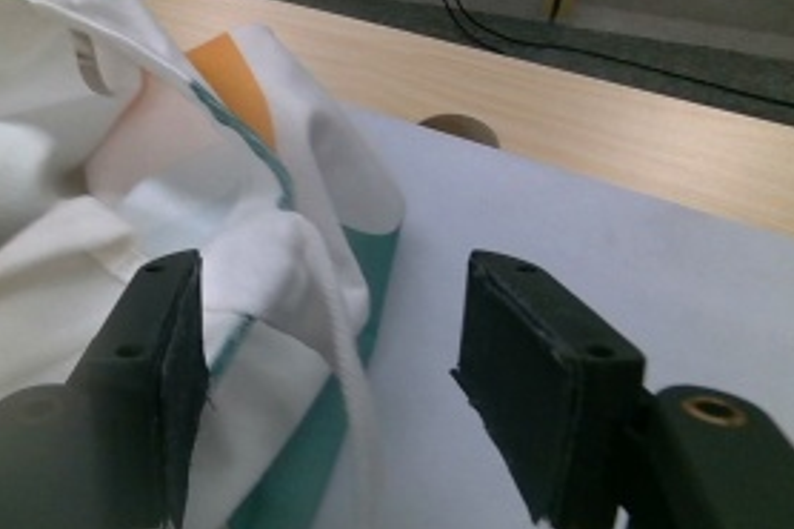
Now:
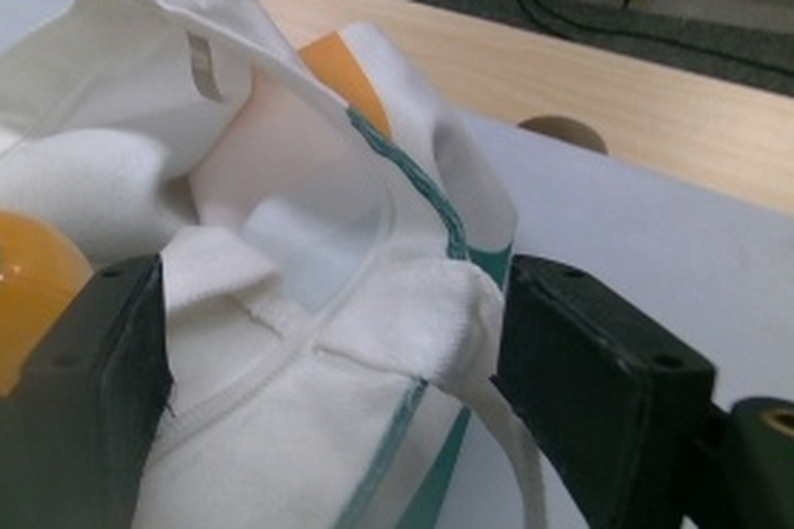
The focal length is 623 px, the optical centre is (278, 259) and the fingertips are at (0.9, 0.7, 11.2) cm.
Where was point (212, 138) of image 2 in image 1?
[103, 130]
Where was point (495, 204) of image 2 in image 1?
[379, 189]
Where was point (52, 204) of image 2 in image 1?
out of view
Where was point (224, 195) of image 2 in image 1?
[111, 181]
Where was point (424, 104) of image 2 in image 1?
[303, 97]
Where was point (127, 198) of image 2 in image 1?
[13, 185]
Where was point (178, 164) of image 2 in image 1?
[69, 154]
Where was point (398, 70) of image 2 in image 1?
[283, 66]
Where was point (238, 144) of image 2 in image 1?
[128, 135]
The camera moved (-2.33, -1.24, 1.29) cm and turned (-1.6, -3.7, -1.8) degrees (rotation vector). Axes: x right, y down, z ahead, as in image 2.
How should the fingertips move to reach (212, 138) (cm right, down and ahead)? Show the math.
In image 1: (103, 130)
Lens distortion: small
Without the rotation = (103, 130) rotated by (1.6, 3.7, 1.8) degrees = (149, 109)
Shift in x = 149 − 212 = -63 px
Pixels from centre = 149 − 278 = -129 px
Depth = (focal length × move right − pixels from centre × move ahead) / shift = (623 × (-2.33) − (-129) × 1.29) / (-63) = (-1451.59 − (-166.41)) / (-63) = -1285.18 / (-63) = 20.4 cm
Right of the camera = (x − centre x) × depth / focal length = (212 − 278) × 20.4 / 623 = -2.2 cm
Down from the camera = (y − centre y) × depth / focal length = (138 − 259) × 20.4 / 623 = -4.0 cm
Offset = (right, down, depth) − fingertips = (-2.2, -4.0, 20.4) − (0.9, 0.7, 11.2) = (-3.1, -4.7, 9.2) cm
If I closed now, would that point be between the fingertips? no
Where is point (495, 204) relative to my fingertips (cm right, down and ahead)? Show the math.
In image 1: (379, 189)
Lens distortion: small
Without the rotation = (379, 189) rotated by (1.6, 3.7, 1.8) degrees = (424, 174)
Shift in x = 424 − 495 = -71 px
Pixels from centre = 424 − 278 = 146 px
Depth = (focal length × move right − pixels from centre × move ahead) / shift = (623 × (-2.33) − 146 × 1.29) / (-71) = (-1451.59 − 188.34) / (-71) = -1639.93 / (-71) = 23.1 cm
Right of the camera = (x − centre x) × depth / focal length = (495 − 278) × 23.1 / 623 = 8.0 cm
Down from the camera = (y − centre y) × depth / focal length = (204 − 259) × 23.1 / 623 = -2.0 cm
Offset = (right, down, depth) − fingertips = (8.0, -2.0, 23.1) − (0.9, 0.7, 11.2) = (7.1, -2.7, 11.9) cm
If I closed now, would that point be between the fingertips? no
